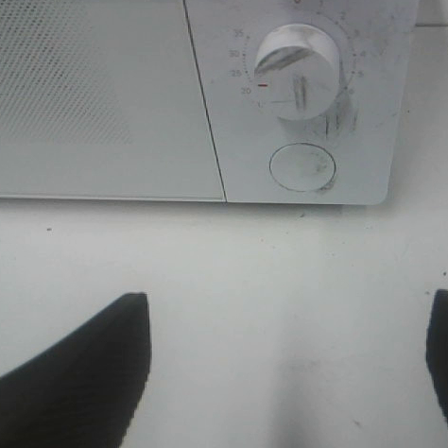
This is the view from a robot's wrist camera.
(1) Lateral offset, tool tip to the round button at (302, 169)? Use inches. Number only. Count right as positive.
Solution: 0.4
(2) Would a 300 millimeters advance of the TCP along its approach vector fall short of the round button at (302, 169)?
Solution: No
